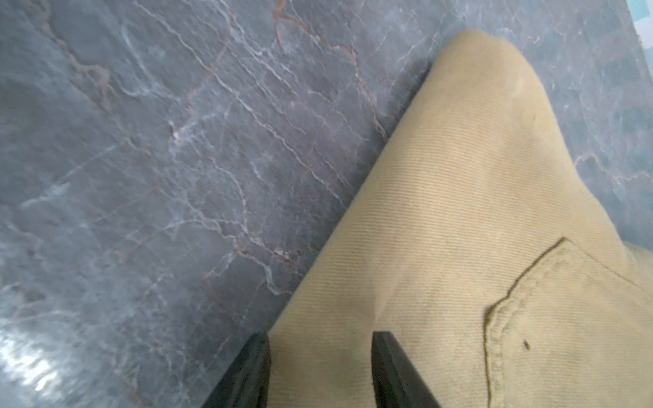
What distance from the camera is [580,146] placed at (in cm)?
21.9

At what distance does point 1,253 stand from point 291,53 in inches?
4.58

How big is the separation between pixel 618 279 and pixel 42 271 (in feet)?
0.891

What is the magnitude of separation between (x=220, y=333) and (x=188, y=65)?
0.312 feet

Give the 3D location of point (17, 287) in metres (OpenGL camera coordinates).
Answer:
(-0.090, -0.023, -0.074)

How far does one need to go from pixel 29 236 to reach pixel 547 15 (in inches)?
12.53

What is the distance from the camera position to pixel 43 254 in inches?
3.02

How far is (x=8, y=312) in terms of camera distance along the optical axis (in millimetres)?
73

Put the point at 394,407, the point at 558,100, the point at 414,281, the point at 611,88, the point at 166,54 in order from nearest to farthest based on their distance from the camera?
the point at 394,407 → the point at 166,54 → the point at 414,281 → the point at 558,100 → the point at 611,88

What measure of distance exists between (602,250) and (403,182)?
5.40 inches

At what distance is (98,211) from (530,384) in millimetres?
192

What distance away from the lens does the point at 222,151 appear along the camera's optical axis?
0.101m

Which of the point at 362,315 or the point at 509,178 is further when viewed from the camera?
the point at 509,178

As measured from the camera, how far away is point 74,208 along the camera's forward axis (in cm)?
8.0

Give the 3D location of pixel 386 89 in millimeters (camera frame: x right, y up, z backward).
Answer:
(30, 54, -134)

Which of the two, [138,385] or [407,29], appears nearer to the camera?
[138,385]

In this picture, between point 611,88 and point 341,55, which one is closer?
point 341,55

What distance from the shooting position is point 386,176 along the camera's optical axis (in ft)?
0.371

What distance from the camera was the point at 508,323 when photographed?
12.8cm

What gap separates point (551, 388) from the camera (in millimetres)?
135

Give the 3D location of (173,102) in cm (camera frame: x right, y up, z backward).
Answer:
(-5.7, 3.5, -9.5)

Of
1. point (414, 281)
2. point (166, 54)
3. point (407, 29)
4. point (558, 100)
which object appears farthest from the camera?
point (558, 100)

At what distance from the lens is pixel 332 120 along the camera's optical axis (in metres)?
0.121
